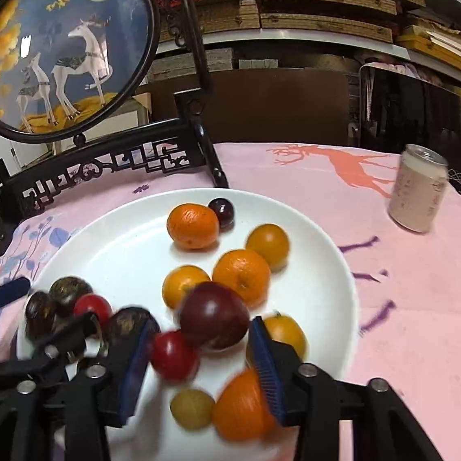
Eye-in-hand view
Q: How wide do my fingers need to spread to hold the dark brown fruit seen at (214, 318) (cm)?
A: about 3.7 cm
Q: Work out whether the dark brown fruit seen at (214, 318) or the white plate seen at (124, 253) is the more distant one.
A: the white plate
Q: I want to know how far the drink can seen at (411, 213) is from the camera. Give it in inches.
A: about 8.0 in
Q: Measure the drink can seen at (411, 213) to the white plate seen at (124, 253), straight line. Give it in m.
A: about 0.315 m
